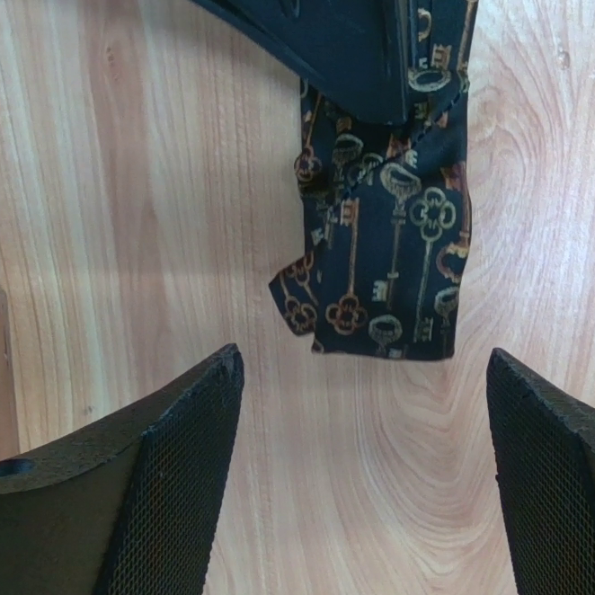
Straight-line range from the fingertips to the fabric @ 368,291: 2.1 centimetres.
